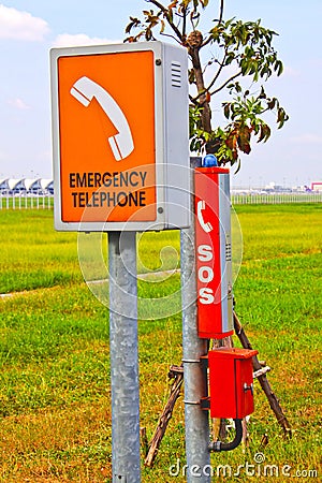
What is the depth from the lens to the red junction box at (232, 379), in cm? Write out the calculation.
Opposite edges: (233, 347), (234, 419)
True span across the line of sight ≈ 23.8 cm
Span in pixels = √((234 - 233)² + (419 - 347)²) = 72 px
Focal length ≈ 910 px
Distance from the camera = focal length · true span / span in pixels = 910 · 23.8 / 72 = 300.8 cm
